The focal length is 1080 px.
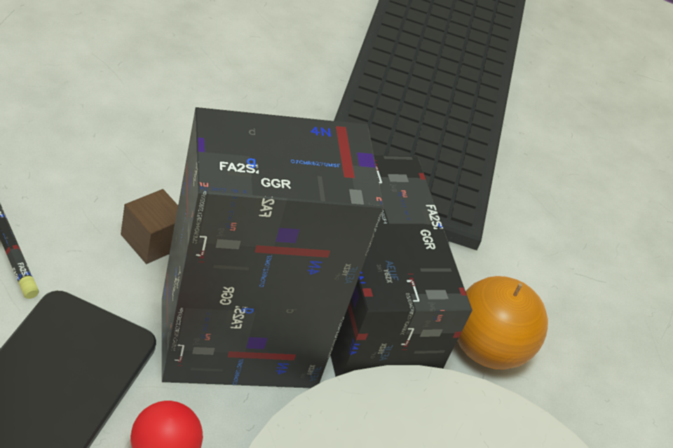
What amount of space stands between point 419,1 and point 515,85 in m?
0.116

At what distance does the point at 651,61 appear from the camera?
1.019 meters

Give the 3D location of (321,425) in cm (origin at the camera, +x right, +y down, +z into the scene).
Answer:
(-0.9, 11.8, 63.4)

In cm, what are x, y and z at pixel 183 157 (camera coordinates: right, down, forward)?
(-11.1, -4.8, 78.5)

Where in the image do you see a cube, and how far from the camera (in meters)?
(150, 225), 0.692 meters

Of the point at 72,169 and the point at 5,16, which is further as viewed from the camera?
the point at 5,16

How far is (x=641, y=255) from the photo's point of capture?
2.708 ft

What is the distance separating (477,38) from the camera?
0.949 meters

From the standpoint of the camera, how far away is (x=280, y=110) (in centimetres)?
84.7

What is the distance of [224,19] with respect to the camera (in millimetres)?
913

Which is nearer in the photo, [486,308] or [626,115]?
[486,308]

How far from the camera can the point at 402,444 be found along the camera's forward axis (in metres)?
0.649

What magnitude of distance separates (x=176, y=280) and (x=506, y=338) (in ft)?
0.693

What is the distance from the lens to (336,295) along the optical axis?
60.5cm

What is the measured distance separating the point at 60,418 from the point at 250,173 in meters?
0.183

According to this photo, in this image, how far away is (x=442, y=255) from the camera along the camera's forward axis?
0.667m

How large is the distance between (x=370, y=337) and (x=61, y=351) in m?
0.182

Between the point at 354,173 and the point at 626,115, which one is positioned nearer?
the point at 354,173
